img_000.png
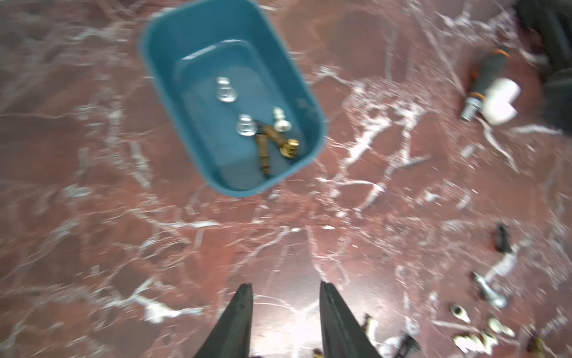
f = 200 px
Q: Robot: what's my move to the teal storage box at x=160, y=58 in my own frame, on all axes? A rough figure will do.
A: Left: 169 mm; up: 101 mm; forward: 248 mm
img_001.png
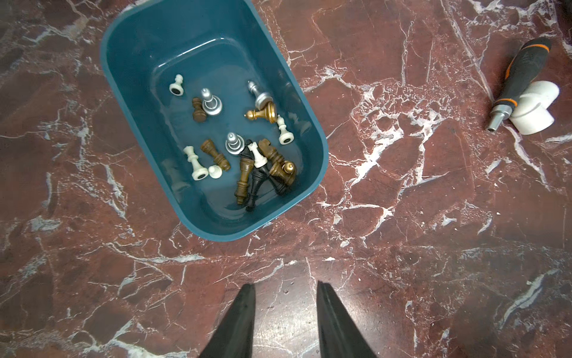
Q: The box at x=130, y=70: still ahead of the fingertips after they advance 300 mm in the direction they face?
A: No
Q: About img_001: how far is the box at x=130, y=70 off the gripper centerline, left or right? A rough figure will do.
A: Left: 175 mm
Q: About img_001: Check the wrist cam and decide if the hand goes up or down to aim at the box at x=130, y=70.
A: Up
